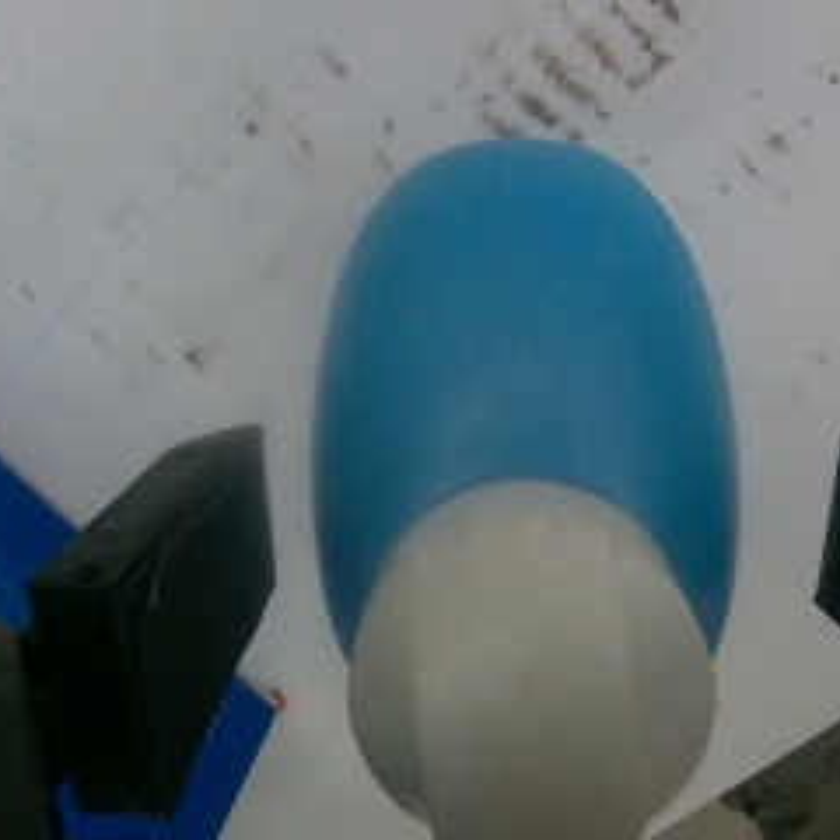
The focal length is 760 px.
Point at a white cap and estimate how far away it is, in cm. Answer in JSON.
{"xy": [533, 680], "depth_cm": 5.0}
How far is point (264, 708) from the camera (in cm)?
28.9
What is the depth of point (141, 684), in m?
0.067
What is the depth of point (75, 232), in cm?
24.3
